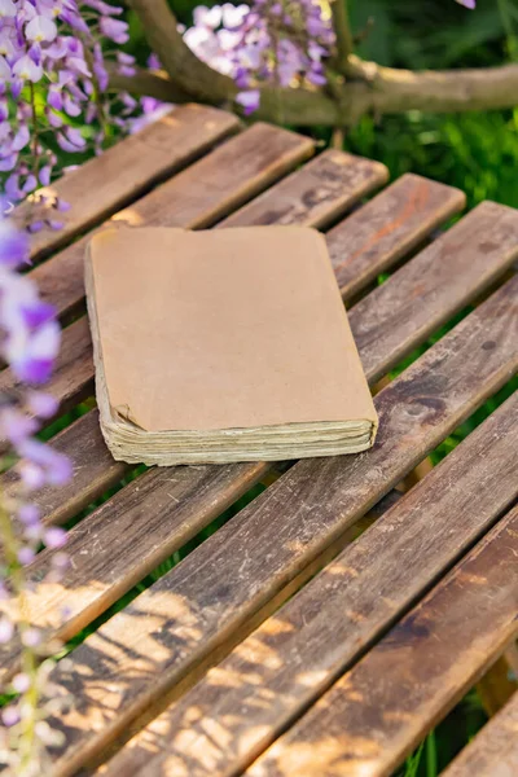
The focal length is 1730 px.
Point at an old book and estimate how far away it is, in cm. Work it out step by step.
Position in the image: (223, 346)
Opposite edges: (88, 292), (373, 408)
Apparent size = √((373 - 88)² + (408 - 292)²) = 308 px
Real size ≈ 17.4 cm
Depth = focal length · real size / apparent size = 1730 · 17.4 / 308 = 97.7 cm
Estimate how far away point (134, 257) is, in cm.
103.5
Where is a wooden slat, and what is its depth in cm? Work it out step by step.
Position in the image: (188, 201)
Opposite edges: (40, 289), (299, 136)
Apparent size = √((299 - 40)² + (289 - 136)²) = 301 px
Real size ≈ 20.0 cm
Depth = focal length · real size / apparent size = 1730 · 20.0 / 301 = 115.0 cm
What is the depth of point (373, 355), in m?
1.033
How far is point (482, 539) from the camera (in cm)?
93.2
